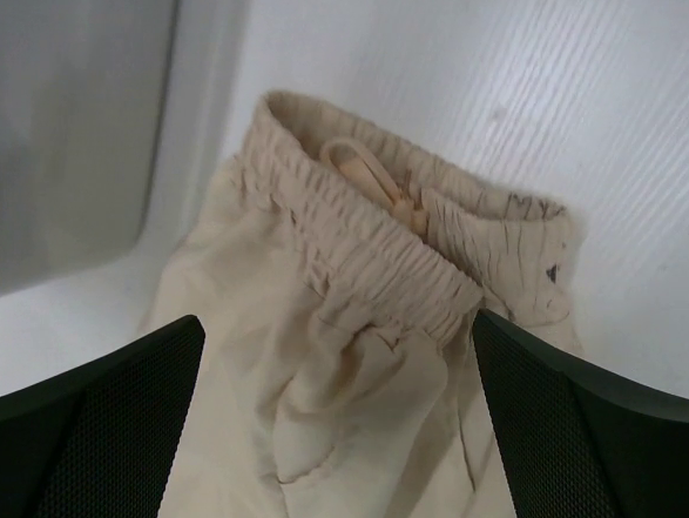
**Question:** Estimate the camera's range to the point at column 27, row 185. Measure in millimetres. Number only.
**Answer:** 245

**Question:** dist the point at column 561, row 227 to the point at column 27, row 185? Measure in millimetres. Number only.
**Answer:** 259

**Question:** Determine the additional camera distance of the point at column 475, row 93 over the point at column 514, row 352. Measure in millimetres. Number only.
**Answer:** 102

